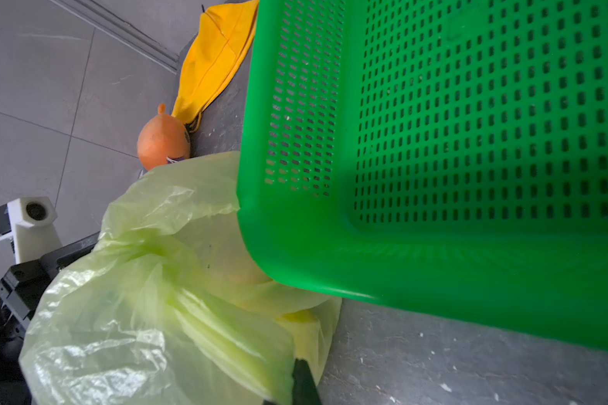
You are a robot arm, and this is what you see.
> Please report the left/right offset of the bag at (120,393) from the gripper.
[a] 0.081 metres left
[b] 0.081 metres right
[a] 0.081 metres left
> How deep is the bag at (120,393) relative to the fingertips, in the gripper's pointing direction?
0.010 metres.
